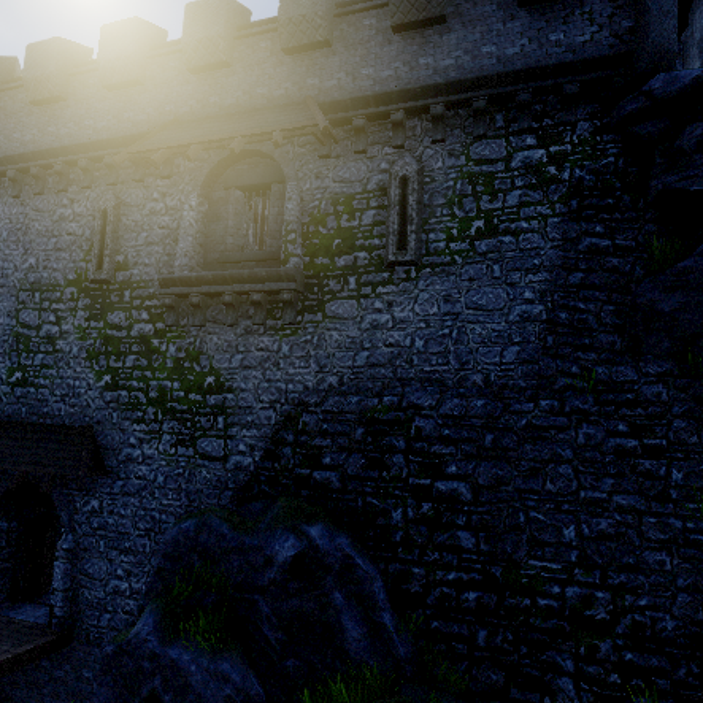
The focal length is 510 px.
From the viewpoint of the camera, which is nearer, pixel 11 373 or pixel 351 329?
pixel 351 329

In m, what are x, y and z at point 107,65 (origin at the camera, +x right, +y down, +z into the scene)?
(-7.09, -8.35, 15.70)

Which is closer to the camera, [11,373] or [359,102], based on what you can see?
[359,102]

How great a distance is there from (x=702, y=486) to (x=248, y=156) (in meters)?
13.6

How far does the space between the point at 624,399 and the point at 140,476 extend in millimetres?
12257

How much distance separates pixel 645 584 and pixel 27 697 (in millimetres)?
16201

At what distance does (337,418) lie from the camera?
12000 mm

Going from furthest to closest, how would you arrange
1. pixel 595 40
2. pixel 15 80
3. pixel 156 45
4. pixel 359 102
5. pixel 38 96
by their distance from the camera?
pixel 15 80 → pixel 38 96 → pixel 156 45 → pixel 359 102 → pixel 595 40

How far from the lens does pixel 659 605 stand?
8540mm

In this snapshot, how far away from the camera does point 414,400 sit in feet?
37.1

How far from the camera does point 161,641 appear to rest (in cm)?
882

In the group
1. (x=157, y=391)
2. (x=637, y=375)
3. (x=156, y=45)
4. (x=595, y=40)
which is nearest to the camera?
(x=637, y=375)

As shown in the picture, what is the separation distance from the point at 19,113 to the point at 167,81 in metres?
5.83

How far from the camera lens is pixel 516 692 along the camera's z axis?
29.6 ft

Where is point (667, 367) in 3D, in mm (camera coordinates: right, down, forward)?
(6102, 311, 9387)

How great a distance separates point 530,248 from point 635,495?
18.3ft

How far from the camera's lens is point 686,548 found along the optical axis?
28.3 ft

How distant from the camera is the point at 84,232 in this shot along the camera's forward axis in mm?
16268

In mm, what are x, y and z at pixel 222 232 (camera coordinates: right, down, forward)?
(-3597, -3363, 14852)

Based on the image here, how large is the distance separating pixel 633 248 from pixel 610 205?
106 centimetres

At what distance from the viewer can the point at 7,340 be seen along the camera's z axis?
55.2 feet

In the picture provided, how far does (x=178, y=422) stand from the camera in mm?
13987

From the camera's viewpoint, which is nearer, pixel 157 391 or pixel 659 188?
pixel 659 188
